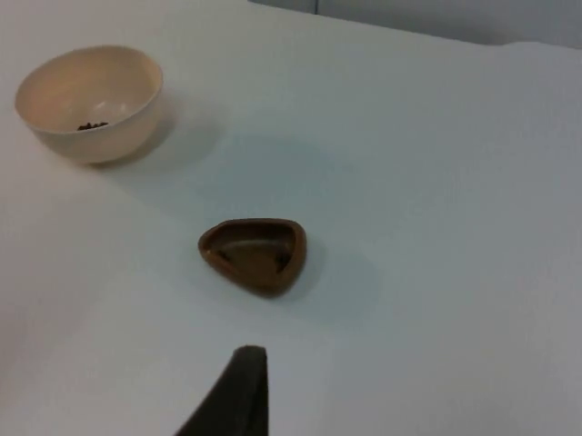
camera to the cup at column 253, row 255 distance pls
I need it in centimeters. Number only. 48.7
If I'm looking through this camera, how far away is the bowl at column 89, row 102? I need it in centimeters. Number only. 61.6
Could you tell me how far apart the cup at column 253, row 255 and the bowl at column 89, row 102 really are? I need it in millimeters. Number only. 282
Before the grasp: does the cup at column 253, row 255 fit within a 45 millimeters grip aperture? No
